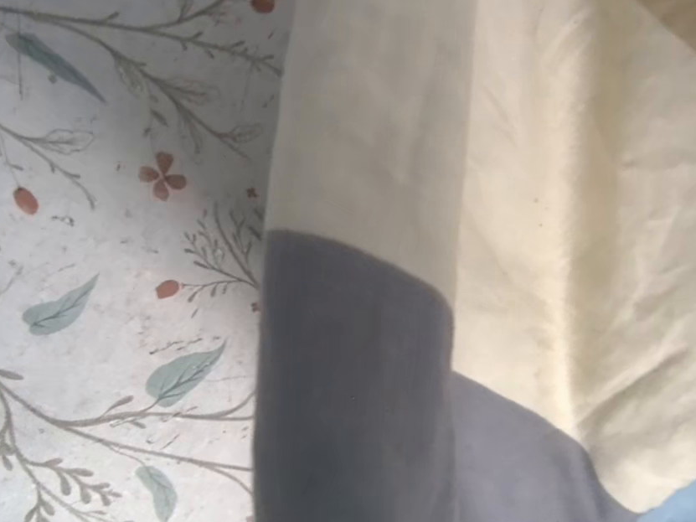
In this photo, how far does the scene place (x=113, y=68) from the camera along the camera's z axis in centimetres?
18.6

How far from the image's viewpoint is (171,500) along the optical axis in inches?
8.09

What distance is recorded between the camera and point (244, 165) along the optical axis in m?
0.204

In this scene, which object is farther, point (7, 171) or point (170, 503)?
point (170, 503)

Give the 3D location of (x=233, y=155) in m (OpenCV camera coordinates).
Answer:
(-0.040, -0.033, 0.202)

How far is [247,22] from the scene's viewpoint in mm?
200

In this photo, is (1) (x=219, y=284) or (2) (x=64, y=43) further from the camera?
(1) (x=219, y=284)

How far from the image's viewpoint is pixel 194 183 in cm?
19.8

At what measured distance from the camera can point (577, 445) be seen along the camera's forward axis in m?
0.175

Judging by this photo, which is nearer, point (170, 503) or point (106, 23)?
point (106, 23)

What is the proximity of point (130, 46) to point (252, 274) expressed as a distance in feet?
0.259

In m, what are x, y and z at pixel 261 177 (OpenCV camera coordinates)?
(-0.031, -0.027, 0.207)

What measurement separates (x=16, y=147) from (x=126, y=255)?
0.142 ft

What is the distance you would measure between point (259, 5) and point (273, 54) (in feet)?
0.049

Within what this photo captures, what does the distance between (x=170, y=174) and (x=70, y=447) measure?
0.095 metres

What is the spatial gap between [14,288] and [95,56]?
7.3cm

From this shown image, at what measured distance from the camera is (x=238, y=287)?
207mm

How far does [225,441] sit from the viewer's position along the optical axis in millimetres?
211

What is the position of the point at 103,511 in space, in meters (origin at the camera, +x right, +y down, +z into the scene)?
(-0.089, 0.086, 0.197)

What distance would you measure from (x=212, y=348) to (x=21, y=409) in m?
0.065

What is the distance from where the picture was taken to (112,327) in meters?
0.192
